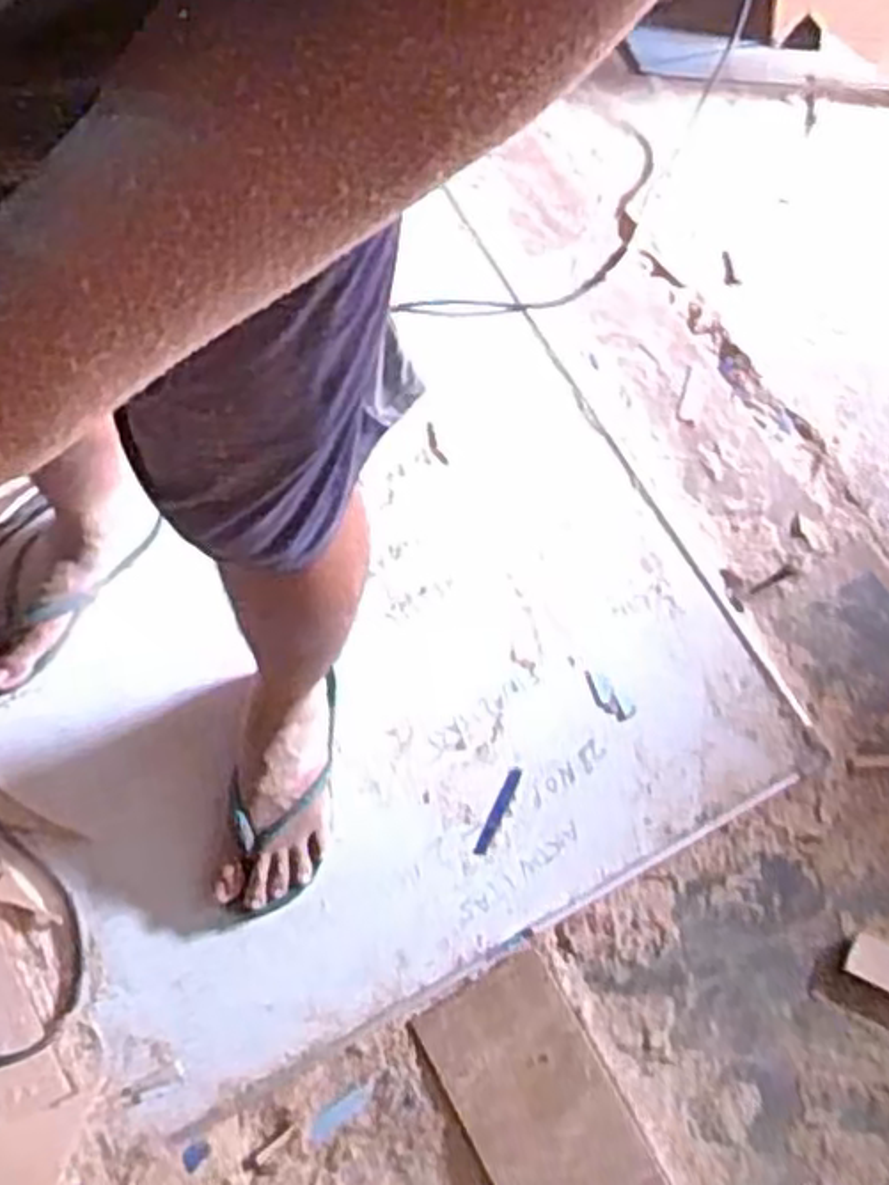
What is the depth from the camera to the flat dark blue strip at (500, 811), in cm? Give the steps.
Opposite edges: (519, 767), (478, 856)
Actual size across the line of sight ≈ 9.8 cm
Size in pixels = √((519 - 478)² + (856 - 767)²) = 98 px
Focal length ≈ 1110 px
Depth = focal length · actual size / size in pixels = 1110 · 9.8 / 98 = 111.0 cm
